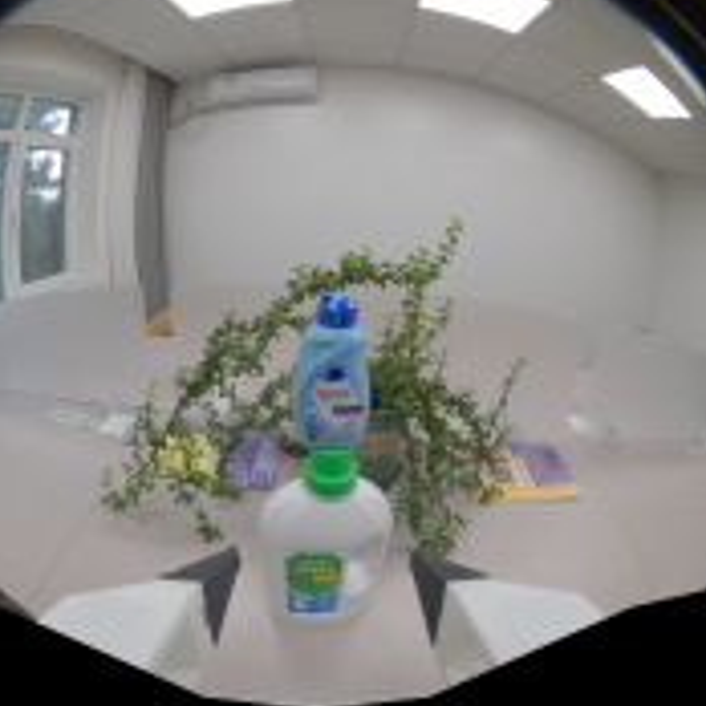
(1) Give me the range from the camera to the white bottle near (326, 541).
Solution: ~266 mm
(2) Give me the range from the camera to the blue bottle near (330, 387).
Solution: ~238 mm
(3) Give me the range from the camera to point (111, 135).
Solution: ~1523 mm
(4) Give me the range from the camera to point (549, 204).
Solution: ~2233 mm
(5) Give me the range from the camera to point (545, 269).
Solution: ~2414 mm
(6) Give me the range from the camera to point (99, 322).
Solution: ~712 mm
